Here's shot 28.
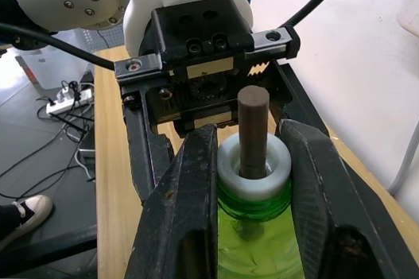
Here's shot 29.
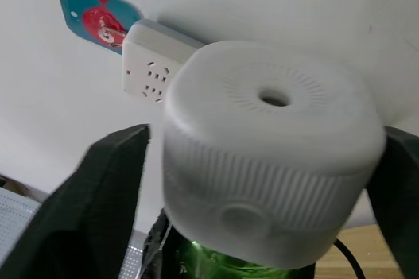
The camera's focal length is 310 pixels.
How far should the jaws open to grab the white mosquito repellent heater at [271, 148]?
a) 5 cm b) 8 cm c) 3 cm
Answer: a
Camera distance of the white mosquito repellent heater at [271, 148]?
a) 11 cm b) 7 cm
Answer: b
